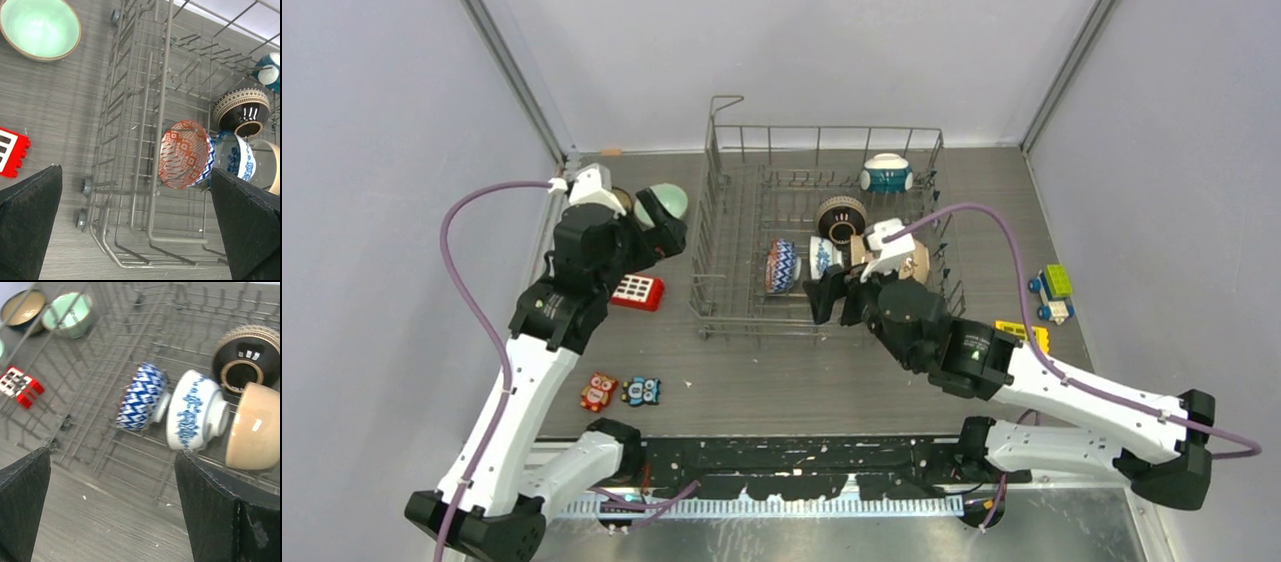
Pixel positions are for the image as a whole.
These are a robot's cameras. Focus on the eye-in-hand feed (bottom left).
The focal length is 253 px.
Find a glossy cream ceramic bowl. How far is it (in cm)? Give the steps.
Pixel: (262, 426)
Edges: (253, 470), (275, 390)
Apparent span = √((275 − 253)² + (470 − 390)²) = 83 px
Real span ≈ 9.8 cm
Distance = focal length × real span / apparent span = 253 × 9.8 / 83 = 29.9 cm
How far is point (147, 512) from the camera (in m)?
0.40
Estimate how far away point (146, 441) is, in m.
0.45
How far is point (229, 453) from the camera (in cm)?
29.9
